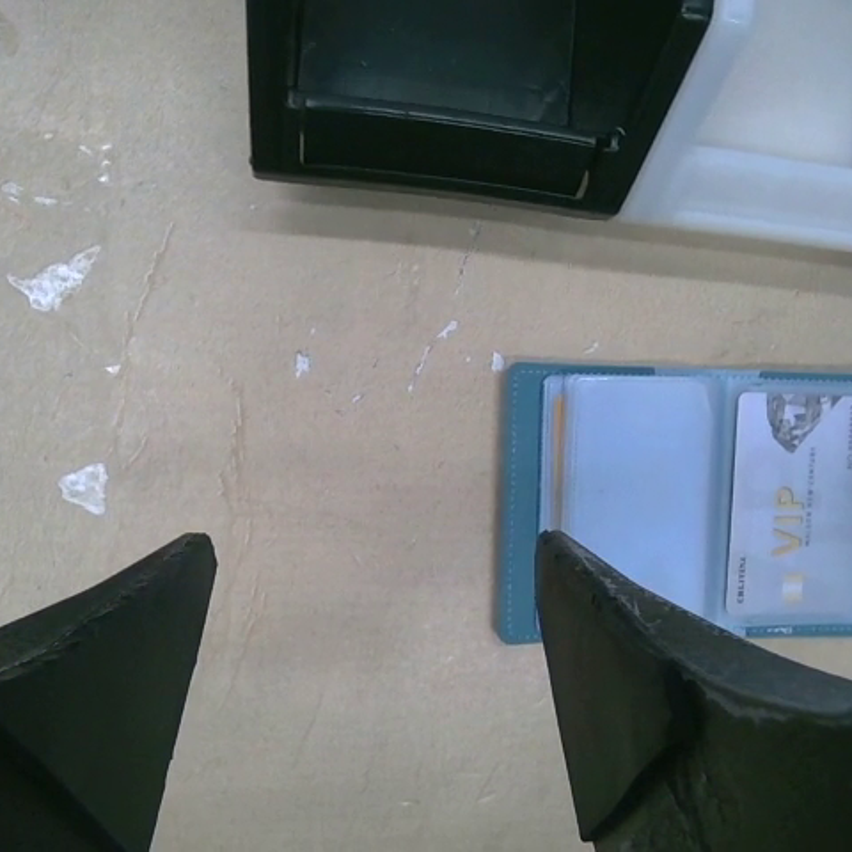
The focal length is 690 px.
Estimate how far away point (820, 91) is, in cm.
26.7
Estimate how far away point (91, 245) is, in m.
0.232
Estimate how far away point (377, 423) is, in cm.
25.0
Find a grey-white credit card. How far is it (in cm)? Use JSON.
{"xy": [801, 469], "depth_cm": 26.3}
